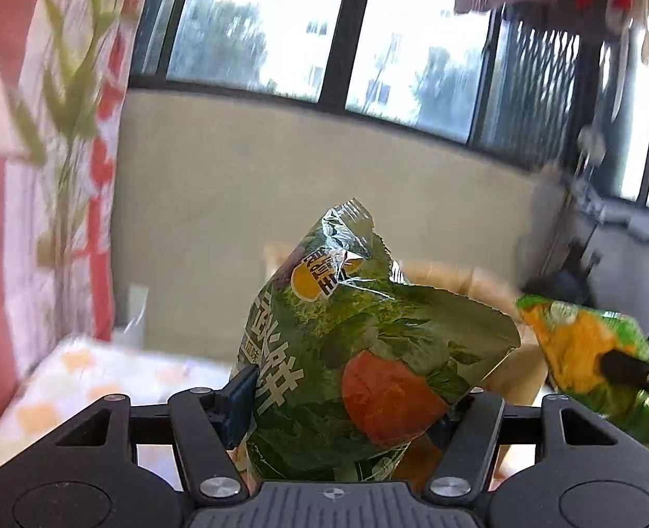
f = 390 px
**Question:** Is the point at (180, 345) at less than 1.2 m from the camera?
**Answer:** No

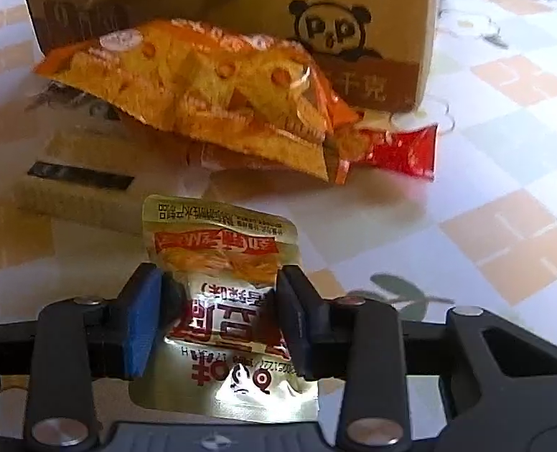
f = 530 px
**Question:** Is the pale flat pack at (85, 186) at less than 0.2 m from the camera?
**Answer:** No

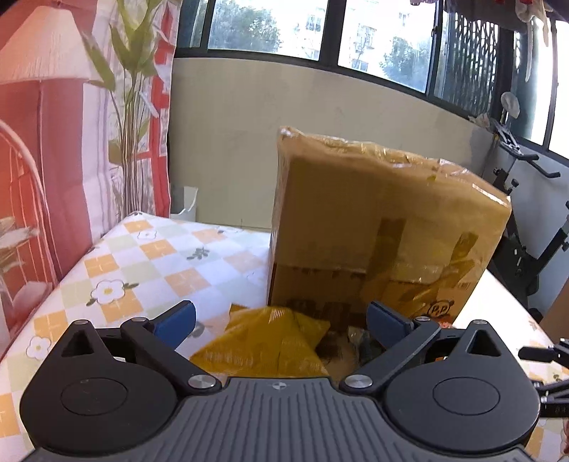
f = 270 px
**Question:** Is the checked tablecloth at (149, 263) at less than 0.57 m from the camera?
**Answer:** Yes

